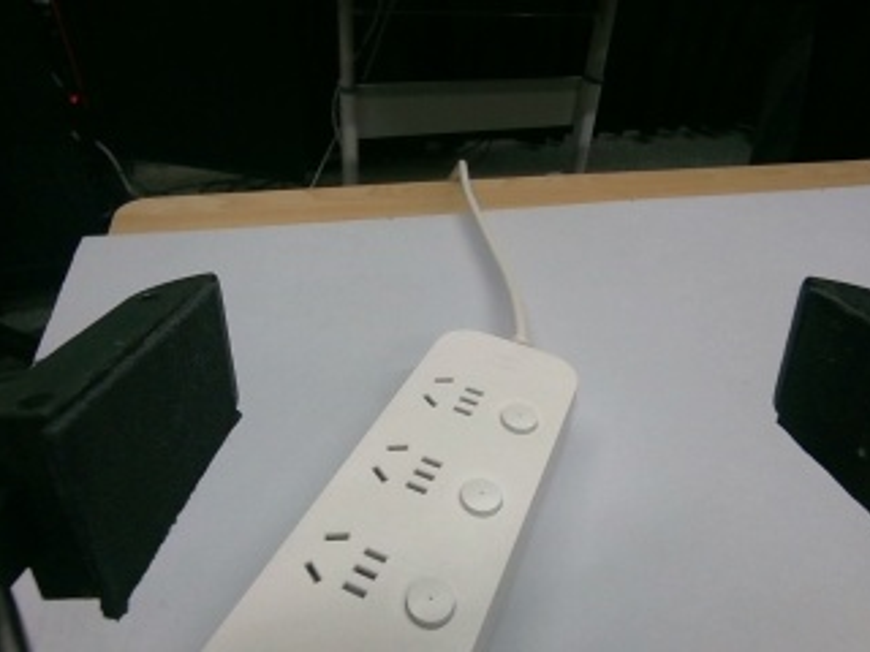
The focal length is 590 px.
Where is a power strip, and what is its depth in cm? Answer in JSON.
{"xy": [379, 580], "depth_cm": 18.0}
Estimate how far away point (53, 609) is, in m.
0.20
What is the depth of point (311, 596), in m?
0.17
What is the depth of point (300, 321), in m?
0.34
